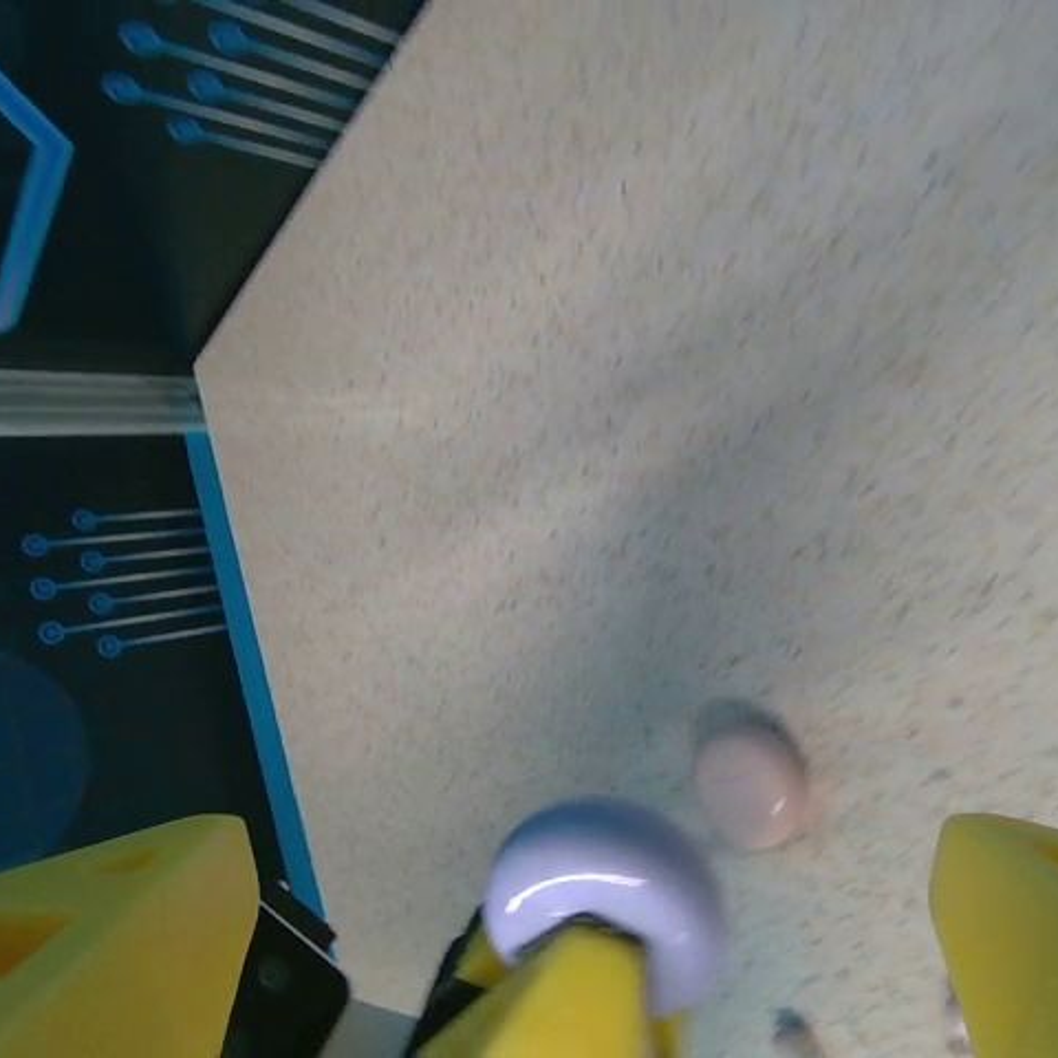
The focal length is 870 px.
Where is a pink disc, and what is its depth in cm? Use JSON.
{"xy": [752, 776], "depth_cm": 33.2}
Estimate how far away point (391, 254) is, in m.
0.52
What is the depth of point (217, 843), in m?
0.09
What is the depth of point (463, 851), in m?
0.51
